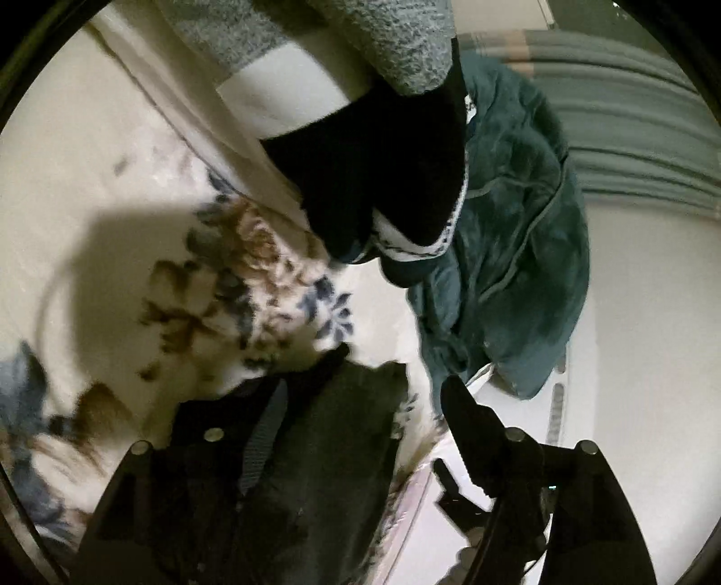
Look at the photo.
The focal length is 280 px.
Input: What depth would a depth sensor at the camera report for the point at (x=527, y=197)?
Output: 572 mm
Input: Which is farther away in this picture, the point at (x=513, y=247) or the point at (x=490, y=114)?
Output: The point at (x=513, y=247)
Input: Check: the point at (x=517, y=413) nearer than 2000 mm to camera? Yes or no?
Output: Yes
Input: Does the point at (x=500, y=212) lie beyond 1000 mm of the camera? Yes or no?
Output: No
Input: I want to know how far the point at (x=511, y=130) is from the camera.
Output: 459 mm
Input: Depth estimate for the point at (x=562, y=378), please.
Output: 731 mm
